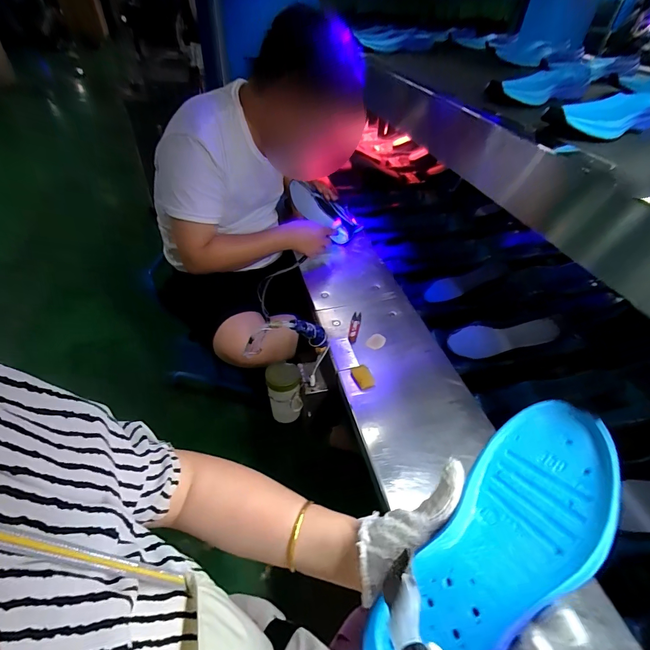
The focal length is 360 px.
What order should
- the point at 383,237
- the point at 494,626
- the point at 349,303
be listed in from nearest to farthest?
the point at 494,626
the point at 349,303
the point at 383,237

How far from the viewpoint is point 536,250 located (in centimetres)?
123.7

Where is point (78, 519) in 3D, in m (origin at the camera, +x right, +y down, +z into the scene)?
(-0.133, 0.105, 0.187)

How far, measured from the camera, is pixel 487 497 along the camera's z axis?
293 mm

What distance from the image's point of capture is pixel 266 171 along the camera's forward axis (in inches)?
37.81

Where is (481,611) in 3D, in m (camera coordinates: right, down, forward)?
(0.108, 0.198, 0.251)

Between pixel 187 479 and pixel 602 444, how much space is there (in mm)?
344

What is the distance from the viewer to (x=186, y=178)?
0.806 m

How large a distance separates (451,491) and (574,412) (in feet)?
0.372

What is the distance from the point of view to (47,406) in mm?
216

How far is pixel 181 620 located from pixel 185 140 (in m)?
0.844

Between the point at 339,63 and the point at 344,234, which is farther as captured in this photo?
the point at 344,234

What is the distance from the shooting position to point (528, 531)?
0.890 ft

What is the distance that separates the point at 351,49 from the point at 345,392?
2.237 feet

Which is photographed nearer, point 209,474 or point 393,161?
point 209,474

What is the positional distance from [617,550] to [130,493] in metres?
0.732

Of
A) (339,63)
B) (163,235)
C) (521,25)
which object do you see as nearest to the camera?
(339,63)

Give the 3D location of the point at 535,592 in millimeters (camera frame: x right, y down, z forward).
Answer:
(141, 180, 246)

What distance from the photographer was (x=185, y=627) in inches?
8.59

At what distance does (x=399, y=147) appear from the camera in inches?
77.04

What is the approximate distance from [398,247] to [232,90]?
0.644 meters

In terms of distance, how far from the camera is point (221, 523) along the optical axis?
341mm
